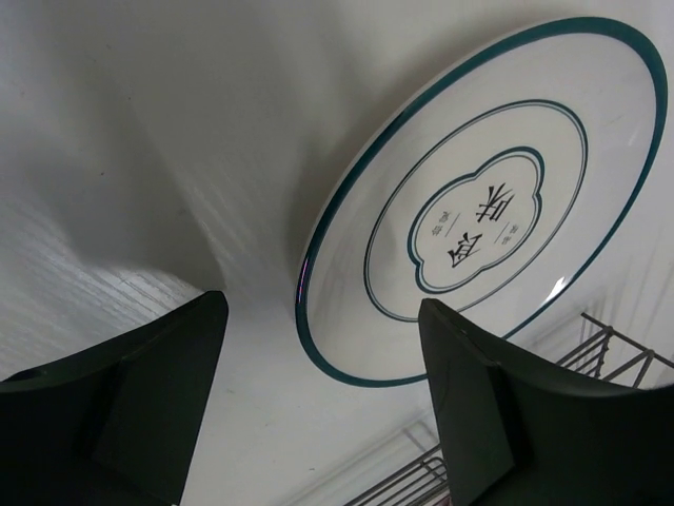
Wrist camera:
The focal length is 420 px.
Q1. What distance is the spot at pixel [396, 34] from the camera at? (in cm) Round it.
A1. 12 centimetres.

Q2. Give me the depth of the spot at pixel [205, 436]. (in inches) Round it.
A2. 8 inches.

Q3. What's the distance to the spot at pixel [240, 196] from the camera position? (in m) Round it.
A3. 0.13 metres.

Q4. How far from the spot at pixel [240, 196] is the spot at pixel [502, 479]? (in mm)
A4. 102 millimetres.

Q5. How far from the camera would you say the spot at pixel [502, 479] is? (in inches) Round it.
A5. 3 inches.

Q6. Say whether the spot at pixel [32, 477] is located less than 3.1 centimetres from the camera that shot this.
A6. No.

